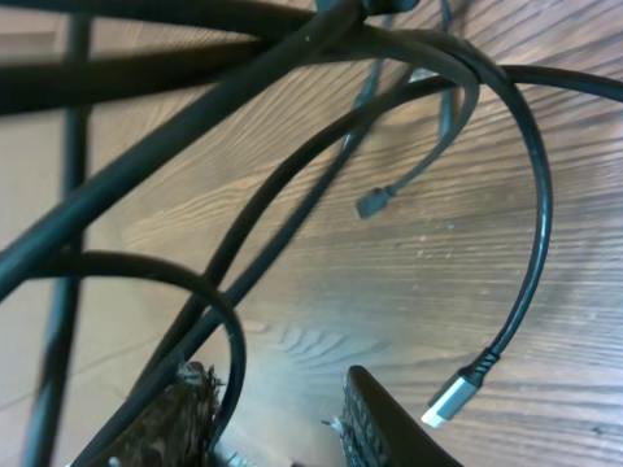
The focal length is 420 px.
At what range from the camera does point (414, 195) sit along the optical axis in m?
0.272

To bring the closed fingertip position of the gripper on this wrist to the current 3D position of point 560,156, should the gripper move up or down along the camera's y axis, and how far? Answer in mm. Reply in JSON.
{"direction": "up", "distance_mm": 71}

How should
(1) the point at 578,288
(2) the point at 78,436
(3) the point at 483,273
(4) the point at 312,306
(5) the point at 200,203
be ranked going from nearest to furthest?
(1) the point at 578,288, (3) the point at 483,273, (4) the point at 312,306, (5) the point at 200,203, (2) the point at 78,436

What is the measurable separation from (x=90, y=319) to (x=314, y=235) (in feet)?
2.099

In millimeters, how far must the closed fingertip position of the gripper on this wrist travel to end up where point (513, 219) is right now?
182

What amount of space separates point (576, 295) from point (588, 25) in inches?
4.93

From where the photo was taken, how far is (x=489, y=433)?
29.0 centimetres

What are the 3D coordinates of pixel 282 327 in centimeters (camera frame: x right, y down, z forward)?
(-3.2, 10.1, 45.2)

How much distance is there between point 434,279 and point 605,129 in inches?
5.09

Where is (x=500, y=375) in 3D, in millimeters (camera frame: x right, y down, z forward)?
(117, 88, 269)

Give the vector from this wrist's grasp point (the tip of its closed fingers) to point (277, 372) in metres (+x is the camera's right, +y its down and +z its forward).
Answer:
(-0.035, 0.130, 0.401)

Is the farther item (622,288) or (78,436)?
(78,436)

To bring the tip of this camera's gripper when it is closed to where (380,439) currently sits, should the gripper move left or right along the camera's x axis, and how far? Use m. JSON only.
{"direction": "right", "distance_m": 0.017}

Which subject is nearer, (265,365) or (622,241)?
(622,241)

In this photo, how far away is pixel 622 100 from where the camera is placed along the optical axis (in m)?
0.177

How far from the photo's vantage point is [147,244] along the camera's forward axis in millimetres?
719

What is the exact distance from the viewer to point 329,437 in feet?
1.491

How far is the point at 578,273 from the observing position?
21.6 centimetres

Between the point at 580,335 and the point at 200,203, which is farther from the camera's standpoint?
the point at 200,203

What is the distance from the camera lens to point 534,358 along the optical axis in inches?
9.77

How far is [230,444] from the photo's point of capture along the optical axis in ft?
2.374

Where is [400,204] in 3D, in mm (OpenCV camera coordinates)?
(58, -19, 283)

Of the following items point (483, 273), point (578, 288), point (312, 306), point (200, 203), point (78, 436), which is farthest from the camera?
point (78, 436)

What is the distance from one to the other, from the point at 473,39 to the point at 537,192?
0.273 ft

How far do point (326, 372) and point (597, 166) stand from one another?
0.988 ft

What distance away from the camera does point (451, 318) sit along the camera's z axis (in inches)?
11.14

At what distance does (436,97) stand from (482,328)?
0.143m
